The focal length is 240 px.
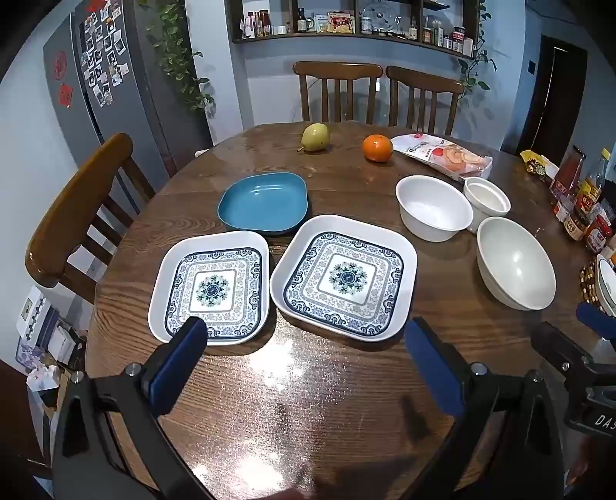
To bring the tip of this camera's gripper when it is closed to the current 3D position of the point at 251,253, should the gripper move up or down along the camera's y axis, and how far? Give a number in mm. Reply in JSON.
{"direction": "up", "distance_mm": 33}

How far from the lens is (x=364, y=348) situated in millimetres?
210

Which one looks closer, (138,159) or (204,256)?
(204,256)

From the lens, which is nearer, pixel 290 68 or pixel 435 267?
pixel 435 267

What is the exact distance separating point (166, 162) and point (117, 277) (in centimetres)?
93.4

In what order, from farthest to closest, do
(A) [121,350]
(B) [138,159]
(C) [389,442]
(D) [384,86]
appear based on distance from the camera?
(D) [384,86]
(B) [138,159]
(A) [121,350]
(C) [389,442]

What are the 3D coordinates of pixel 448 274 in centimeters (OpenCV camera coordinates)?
(17.2, 2.9, 25.6)

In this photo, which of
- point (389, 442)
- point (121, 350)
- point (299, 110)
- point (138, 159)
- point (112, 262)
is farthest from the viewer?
point (299, 110)

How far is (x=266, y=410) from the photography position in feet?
0.573

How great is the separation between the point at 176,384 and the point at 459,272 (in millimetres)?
309

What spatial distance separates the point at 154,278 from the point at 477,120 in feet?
5.672

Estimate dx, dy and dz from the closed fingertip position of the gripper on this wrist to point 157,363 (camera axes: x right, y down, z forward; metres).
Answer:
(-0.055, 0.006, -0.064)

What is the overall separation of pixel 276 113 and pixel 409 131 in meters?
1.022

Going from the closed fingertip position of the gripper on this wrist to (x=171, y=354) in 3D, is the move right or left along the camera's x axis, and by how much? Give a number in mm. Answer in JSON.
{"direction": "left", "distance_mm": 53}

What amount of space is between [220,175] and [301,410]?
41.2cm

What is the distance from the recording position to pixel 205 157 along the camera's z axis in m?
0.482

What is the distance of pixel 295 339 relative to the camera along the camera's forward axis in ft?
0.721

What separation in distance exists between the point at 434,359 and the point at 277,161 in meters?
0.437

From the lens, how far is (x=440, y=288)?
0.806ft

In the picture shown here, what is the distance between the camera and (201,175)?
0.426 m

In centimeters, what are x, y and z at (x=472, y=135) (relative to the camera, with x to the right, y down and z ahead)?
(106.4, -75.9, 113.5)

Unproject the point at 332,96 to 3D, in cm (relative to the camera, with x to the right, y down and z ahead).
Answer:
(12.0, -79.7, 102.1)

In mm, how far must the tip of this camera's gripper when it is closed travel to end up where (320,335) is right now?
103

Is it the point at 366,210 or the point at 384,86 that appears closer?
the point at 366,210

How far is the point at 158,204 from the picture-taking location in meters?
0.378

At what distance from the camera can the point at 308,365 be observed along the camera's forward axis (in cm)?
20.3

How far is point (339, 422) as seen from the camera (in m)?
0.166
